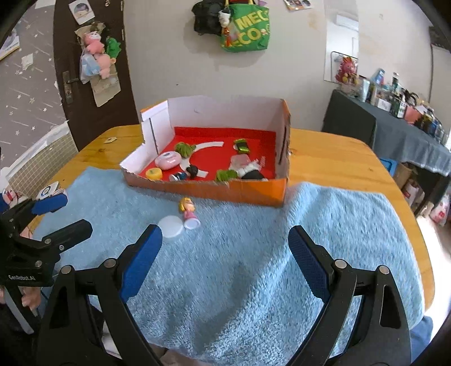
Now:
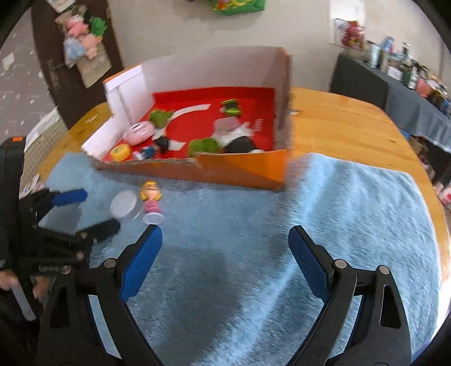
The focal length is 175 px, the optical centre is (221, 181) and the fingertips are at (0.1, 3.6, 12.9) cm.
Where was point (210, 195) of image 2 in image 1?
[232, 209]
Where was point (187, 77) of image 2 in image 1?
[205, 116]
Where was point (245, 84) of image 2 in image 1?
[253, 127]
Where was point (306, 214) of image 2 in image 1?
[299, 221]
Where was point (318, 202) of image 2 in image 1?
[306, 215]
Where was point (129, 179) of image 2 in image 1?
[164, 195]
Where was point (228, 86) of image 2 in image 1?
[238, 127]
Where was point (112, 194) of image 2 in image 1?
[149, 206]
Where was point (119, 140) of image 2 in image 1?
[148, 163]
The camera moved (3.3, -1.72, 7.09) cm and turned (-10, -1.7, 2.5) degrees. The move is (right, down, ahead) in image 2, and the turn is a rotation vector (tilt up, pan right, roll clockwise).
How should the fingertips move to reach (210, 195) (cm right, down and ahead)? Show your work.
Match in image 1: (232, 209)
Lens distortion: small
Corrected for the turn = (232, 209) rotated by (10, 1.7, -2.5) degrees = (238, 178)
Shift in x = 238 - 210 = 28 px
Pixels from centre = 238 - 221 = 17 px
Depth = (focal length · move right - pixels from centre · move ahead) / shift = (175 · 3.3 - 17 · 7.09) / 28 = (577.5 - 120.53) / 28 = 456.97 / 28 = 16.3 cm
Right of the camera = (x - centre x) · depth / focal length = (210 - 221) · 16.3 / 175 = -1.0 cm
Down from the camera = (y - centre y) · depth / focal length = (195 - 181) · 16.3 / 175 = 1.3 cm
Offset = (right, down, depth) - fingertips = (-1.0, 1.3, 16.3) - (0.1, 3.6, 12.9) = (-1.1, -2.3, 3.4) cm
Would the fingertips close on that exact spot? no
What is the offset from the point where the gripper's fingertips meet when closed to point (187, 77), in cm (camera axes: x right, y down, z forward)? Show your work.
Match in image 1: (205, 116)
Lens distortion: too large to triangulate
Depth ≈ 25.5 cm
Right of the camera ≈ -5.8 cm
Down from the camera ≈ -17.8 cm
Offset = (right, down, depth) - fingertips = (-5.8, -17.8, 25.5) - (0.1, 3.6, 12.9) = (-5.9, -21.4, 12.6) cm
Would the fingertips close on that exact spot? no
